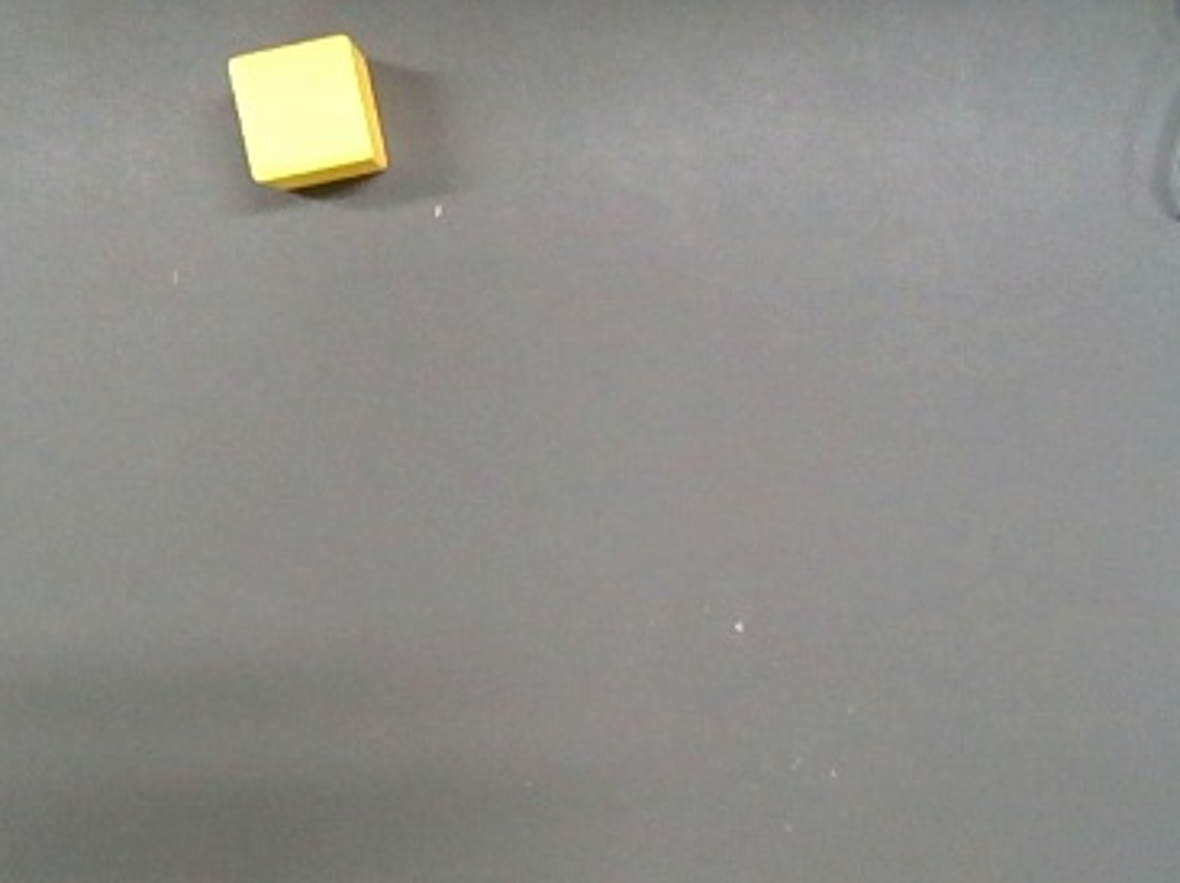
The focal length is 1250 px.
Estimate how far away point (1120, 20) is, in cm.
53.5
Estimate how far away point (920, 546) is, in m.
0.572
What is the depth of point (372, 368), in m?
0.565
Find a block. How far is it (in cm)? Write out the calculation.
Location: (301, 95)
Edge pixels: (293, 46), (323, 182)
Size in pixels = √((323 - 293)² + (182 - 46)²) = 139 px
True size ≈ 5.4 cm
Depth = focal length × true size / size in pixels = 1250 × 5.4 / 139 = 48.6 cm
